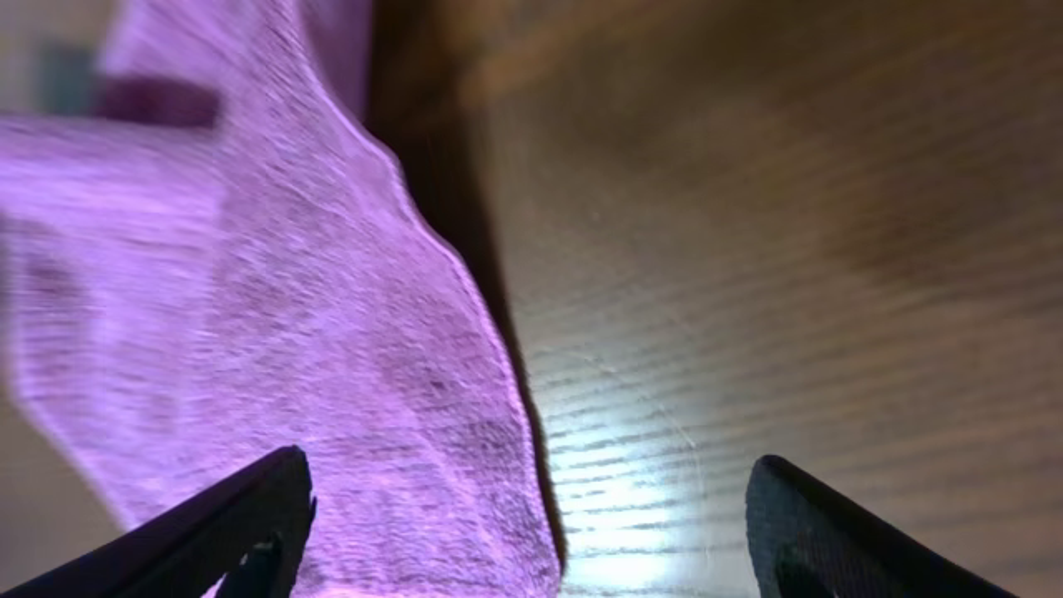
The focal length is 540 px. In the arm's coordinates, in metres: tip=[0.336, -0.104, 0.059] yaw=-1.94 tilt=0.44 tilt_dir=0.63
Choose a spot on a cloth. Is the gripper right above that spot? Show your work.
Cloth: pixel (367, 381)
Where the gripper would land: (614, 372)
Offset right in the image: about -0.090 m
Offset up in the image: about -0.017 m
Image right, in the arm's axes = (cos(yaw), sin(yaw)) = (cos(-1.94), sin(-1.94)) = (-0.361, -0.933)
Image up, in the arm's axes = (-sin(yaw), cos(yaw)) = (0.933, -0.361)
Move = offset right * image right + offset up * image up = -0.090 * (-0.361, -0.933) + (-0.017) * (0.933, -0.361) = (0.017, 0.090) m
Target = tip + move = (0.336, -0.104) + (0.017, 0.090) = (0.353, -0.014) m
Distance to move = sqrt(0.017^2 + 0.090^2) = 0.092 m
Lined up (within 0.02 m)? 0.092 >= 0.02, so no
